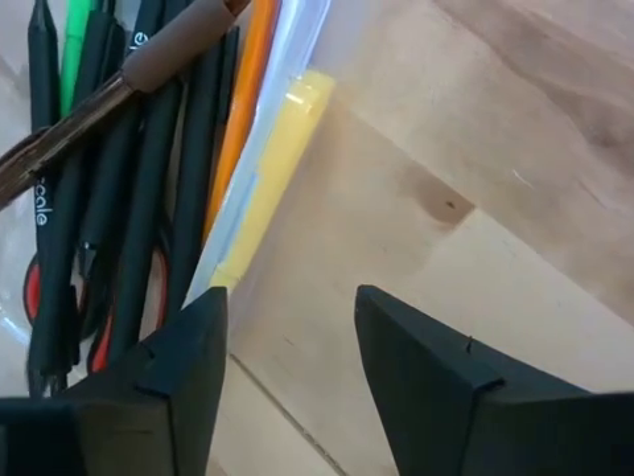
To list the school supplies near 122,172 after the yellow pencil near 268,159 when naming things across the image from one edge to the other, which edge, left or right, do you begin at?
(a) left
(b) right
(b)

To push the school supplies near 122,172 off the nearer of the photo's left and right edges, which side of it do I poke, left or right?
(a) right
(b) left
(a)

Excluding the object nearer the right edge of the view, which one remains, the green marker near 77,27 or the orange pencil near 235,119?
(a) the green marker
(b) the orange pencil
(a)

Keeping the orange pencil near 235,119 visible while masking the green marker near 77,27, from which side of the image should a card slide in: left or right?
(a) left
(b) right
(a)

